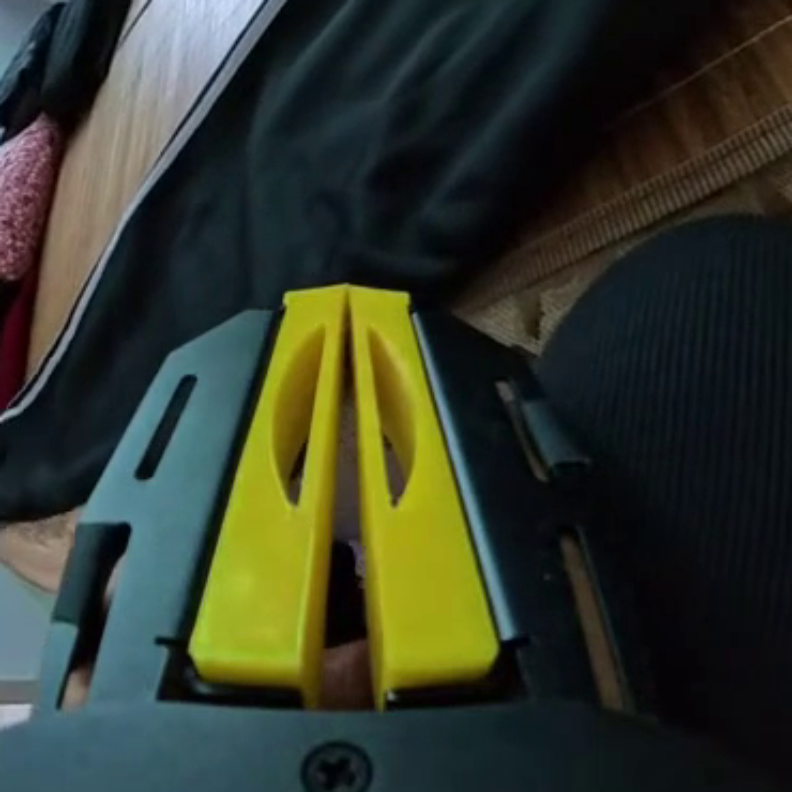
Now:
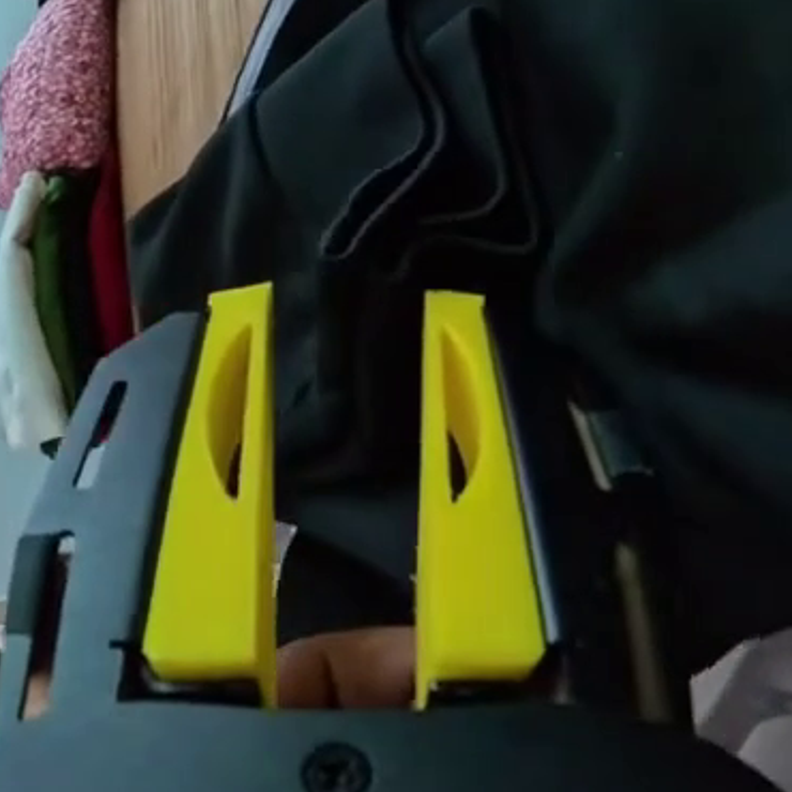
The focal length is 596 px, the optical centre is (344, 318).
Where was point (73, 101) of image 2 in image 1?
[12, 225]
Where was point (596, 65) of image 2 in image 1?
[255, 213]
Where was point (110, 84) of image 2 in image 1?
[43, 219]
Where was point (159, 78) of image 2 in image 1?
[82, 220]
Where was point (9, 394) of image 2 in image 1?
out of view
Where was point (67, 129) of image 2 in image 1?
[2, 246]
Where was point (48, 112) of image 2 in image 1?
out of view
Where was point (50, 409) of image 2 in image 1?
out of view
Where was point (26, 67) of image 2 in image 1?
out of view
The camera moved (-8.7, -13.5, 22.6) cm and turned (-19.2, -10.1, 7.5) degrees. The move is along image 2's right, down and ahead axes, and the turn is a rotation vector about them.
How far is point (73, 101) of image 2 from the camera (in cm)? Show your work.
In image 1: (12, 225)
Lens distortion: too large to triangulate
Estimated depth ≈ 95.7 cm
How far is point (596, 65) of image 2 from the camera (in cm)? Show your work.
In image 1: (255, 213)
Lens distortion: too large to triangulate
Estimated depth ≈ 16.4 cm
